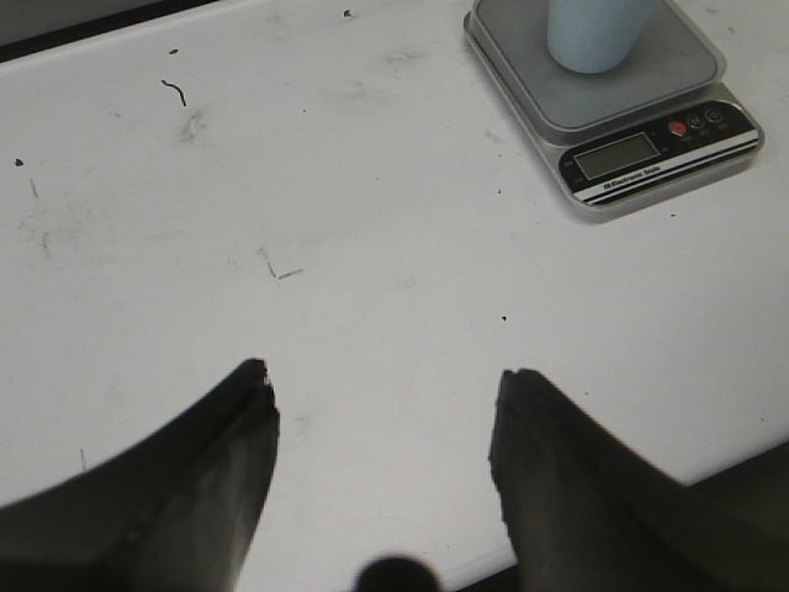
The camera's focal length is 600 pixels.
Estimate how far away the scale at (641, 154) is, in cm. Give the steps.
True size ≈ 14.6 cm
Opposite edges: (530, 133), (697, 29)
Apparent size = √((697 - 530)² + (133 - 29)²) = 197 px
Distance from the camera = focal length · true size / apparent size = 600 · 14.6 / 197 = 44.5 cm
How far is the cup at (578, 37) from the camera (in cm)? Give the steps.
True size ≈ 5.9 cm
Opposite edges: (546, 37), (637, 37)
Apparent size = 637 - 546 = 91 px
Distance from the camera = focal length · true size / apparent size = 600 · 5.9 / 91 = 38.9 cm
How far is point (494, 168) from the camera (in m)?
0.43
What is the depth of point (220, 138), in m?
0.46
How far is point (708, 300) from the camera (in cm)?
38.1
